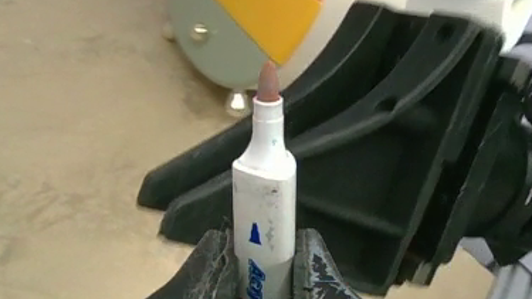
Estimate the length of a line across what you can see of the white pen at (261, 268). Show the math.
Actual size ≈ 1.1 cm
Opposite edges: (237, 268), (292, 268)
Apparent size = 292 - 237 = 55 px
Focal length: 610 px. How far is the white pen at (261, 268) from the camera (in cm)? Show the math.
Distance = focal length × actual size / apparent size = 610 × 1.1 / 55 = 12.2 cm
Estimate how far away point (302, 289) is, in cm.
10.4
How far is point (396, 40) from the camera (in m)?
0.238
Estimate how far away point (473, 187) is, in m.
0.215
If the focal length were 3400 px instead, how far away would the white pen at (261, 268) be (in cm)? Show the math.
Distance = focal length × actual size / apparent size = 3400 × 1.1 / 55 = 68.0 cm
